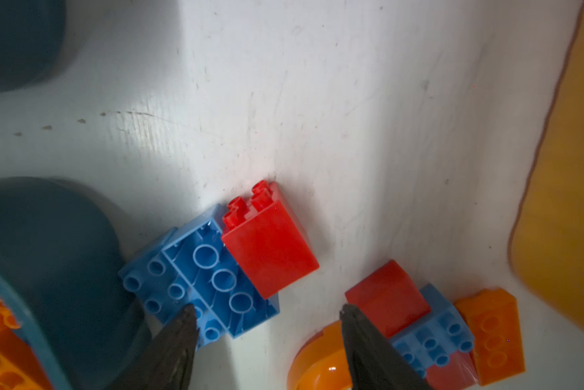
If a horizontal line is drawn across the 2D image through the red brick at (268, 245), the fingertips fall below it.
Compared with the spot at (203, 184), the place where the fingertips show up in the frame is lower.
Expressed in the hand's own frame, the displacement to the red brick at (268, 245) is 0.2 cm right, 1.7 cm up and 2.1 cm forward.
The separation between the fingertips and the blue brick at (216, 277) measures 3.8 cm.
